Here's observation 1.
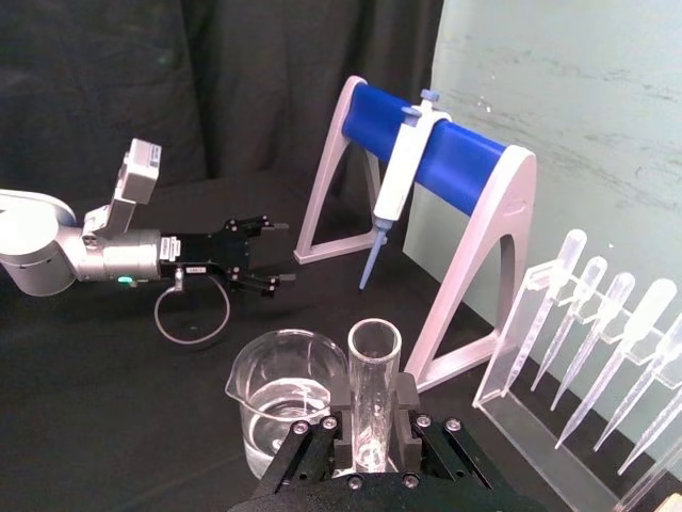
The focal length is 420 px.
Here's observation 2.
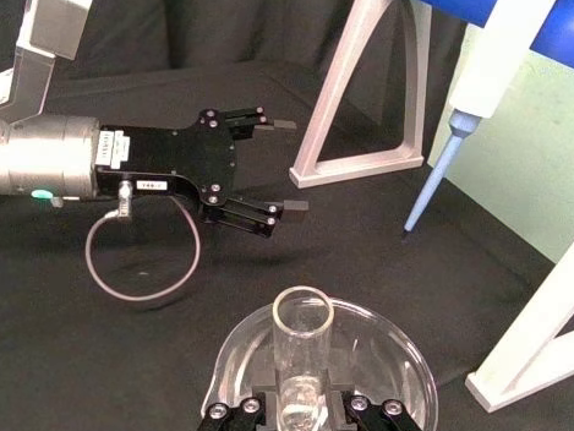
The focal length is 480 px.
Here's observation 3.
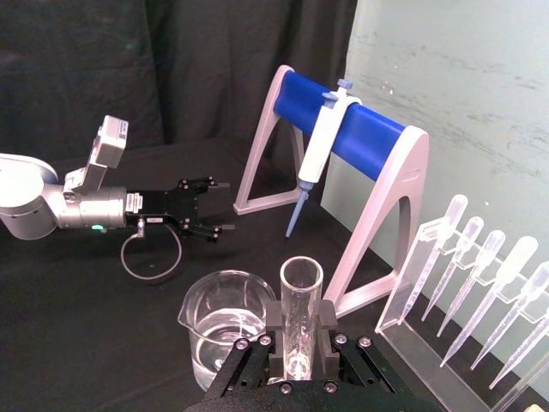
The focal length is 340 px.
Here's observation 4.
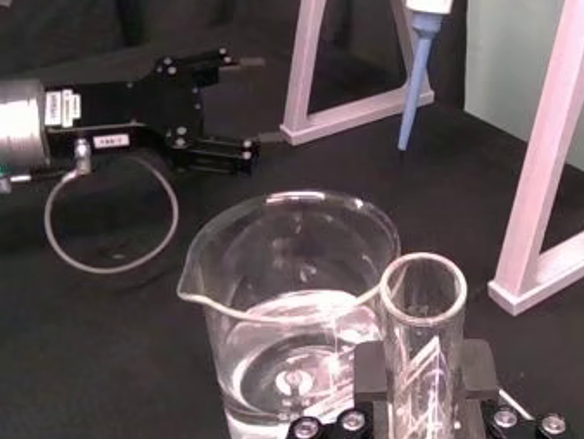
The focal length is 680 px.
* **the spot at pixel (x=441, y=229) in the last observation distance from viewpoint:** 52.2 centimeters
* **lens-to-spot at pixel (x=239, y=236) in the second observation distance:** 45.7 centimeters
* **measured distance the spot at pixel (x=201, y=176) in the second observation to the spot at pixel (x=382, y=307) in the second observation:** 19.0 centimeters
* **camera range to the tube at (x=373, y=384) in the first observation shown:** 14.2 centimeters
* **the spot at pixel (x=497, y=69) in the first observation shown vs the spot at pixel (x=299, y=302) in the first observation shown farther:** the spot at pixel (x=497, y=69) in the first observation shown
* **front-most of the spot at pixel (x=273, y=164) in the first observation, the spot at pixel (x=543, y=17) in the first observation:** the spot at pixel (x=543, y=17) in the first observation
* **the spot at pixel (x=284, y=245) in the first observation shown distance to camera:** 71.6 centimeters
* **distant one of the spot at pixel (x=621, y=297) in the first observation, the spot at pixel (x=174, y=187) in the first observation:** the spot at pixel (x=174, y=187) in the first observation
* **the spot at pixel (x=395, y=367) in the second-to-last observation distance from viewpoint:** 43.4 centimeters
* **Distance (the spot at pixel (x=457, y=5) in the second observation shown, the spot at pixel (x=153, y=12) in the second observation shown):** 47.9 centimeters
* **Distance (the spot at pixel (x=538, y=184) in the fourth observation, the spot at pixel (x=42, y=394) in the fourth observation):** 31.2 centimeters
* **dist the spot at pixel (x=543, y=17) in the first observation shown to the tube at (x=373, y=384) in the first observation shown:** 80.0 centimeters
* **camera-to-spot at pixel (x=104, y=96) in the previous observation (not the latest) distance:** 75.8 centimeters
